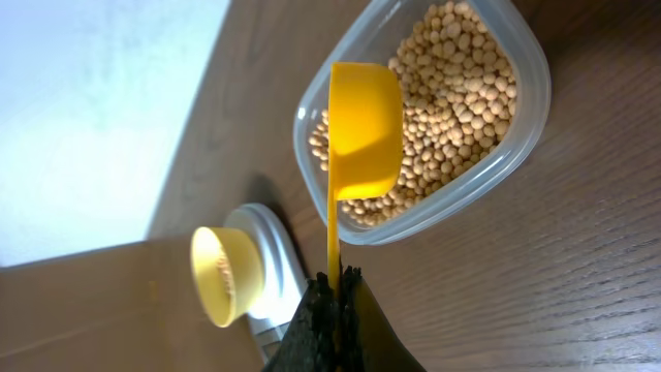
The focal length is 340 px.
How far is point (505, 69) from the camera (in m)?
0.166
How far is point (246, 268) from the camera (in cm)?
37.0
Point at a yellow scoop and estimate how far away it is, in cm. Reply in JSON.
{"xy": [366, 115], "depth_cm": 11.5}
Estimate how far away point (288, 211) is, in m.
0.407
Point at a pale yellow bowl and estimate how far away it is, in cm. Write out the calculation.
Position in the image: (232, 258)
Edges: (214, 227), (241, 314)
Span in the image = sqrt((241 - 214)**2 + (314 - 227)**2) = 91 px
Physical span ~ 10.1 cm
Depth = focal length * physical span / span in the image = 340 * 10.1 / 91 = 37.7 cm
